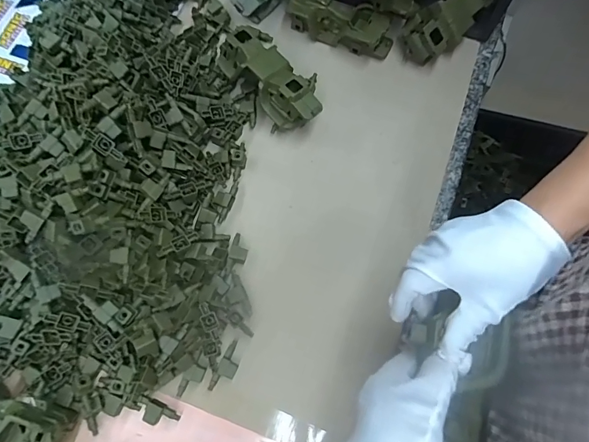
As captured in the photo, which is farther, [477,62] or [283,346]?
[477,62]

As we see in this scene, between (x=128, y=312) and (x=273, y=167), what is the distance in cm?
29.4

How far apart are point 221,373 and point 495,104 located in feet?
4.528

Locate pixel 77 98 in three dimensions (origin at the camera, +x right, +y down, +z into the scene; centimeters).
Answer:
(-28.0, -15.8, 49.8)

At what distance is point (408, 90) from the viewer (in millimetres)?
664

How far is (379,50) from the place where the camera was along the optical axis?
65.7 centimetres

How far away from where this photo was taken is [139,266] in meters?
0.503

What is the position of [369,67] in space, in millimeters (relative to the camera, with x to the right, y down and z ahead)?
(129, -264, 674)

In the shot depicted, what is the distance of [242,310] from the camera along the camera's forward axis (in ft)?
1.781

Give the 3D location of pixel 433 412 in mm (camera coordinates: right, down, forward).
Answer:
(90, 125, 255)

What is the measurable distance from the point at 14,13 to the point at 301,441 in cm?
83.3

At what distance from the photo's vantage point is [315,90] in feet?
2.137

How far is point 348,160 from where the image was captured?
63.0 cm

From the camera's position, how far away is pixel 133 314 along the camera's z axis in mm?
495

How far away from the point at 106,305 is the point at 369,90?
1.704 feet

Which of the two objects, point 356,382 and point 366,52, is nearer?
point 356,382

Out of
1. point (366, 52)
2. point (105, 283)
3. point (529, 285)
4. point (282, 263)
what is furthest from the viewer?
point (366, 52)

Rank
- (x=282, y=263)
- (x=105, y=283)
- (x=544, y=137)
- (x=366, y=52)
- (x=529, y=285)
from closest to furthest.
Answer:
(x=529, y=285) → (x=105, y=283) → (x=282, y=263) → (x=366, y=52) → (x=544, y=137)

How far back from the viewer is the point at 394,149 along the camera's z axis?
634mm

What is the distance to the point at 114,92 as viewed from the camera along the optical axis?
1.657ft

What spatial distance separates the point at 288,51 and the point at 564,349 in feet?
1.915

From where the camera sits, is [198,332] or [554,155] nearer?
[198,332]

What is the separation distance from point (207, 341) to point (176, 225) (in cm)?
16.2
